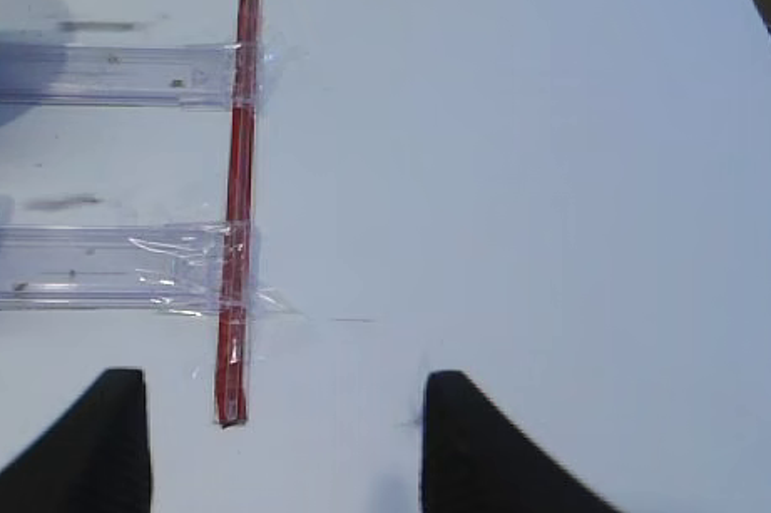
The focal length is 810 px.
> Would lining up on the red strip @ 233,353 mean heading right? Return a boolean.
False
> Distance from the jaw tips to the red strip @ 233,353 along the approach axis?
About 16.9 centimeters
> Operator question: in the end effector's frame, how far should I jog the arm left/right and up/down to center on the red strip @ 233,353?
1.9 centimeters to the left, 9.2 centimeters down
